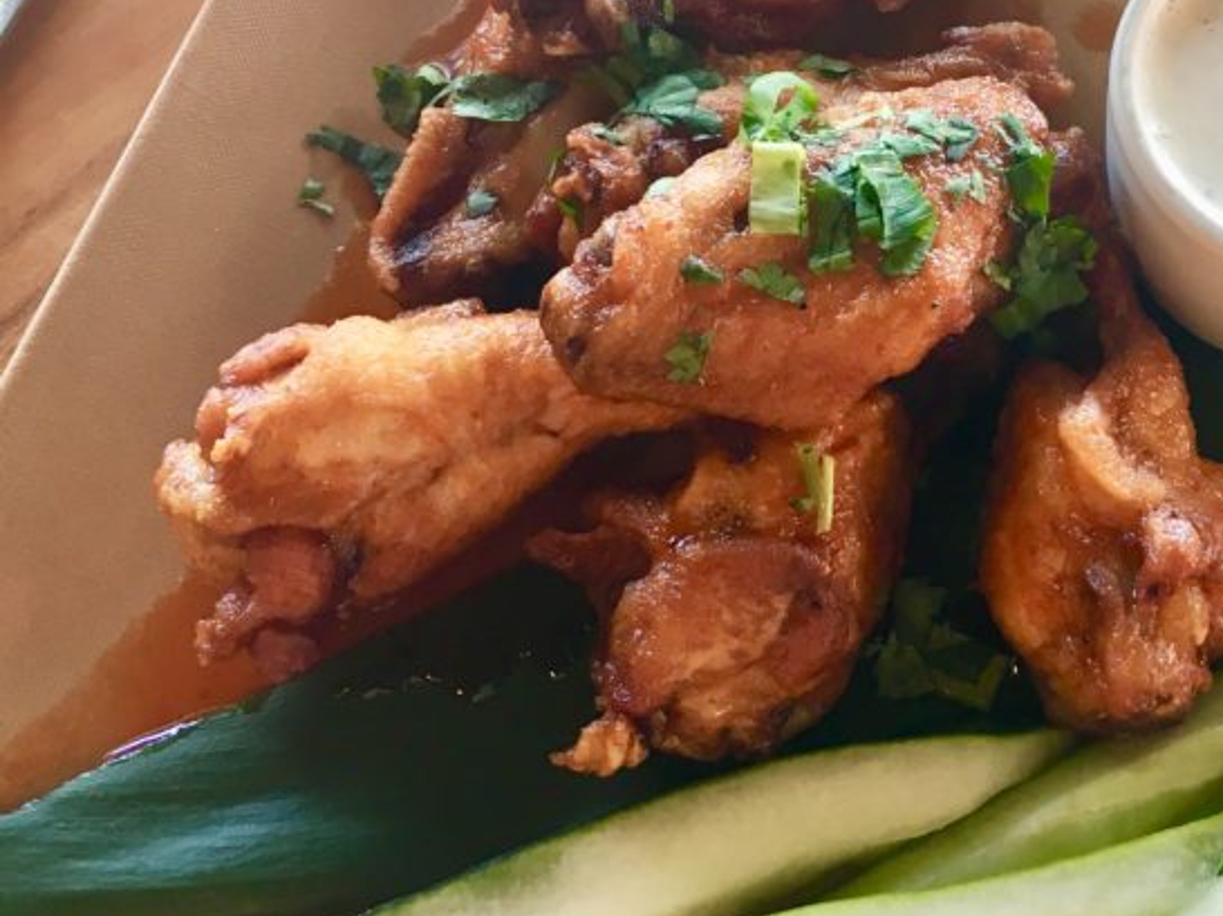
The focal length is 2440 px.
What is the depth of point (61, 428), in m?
0.35
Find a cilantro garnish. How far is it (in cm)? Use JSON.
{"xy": [458, 95], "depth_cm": 36.7}
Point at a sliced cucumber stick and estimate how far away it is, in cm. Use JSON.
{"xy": [677, 863], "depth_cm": 31.5}
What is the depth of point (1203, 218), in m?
0.34
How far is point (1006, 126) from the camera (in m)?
0.35
